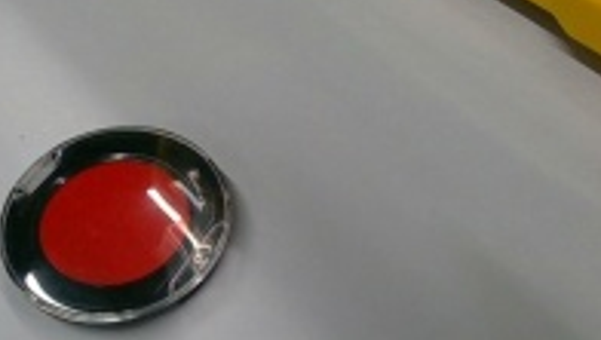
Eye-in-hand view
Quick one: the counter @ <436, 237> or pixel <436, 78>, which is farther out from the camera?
Pixel <436, 78>.
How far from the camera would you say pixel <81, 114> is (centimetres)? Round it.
20 centimetres.
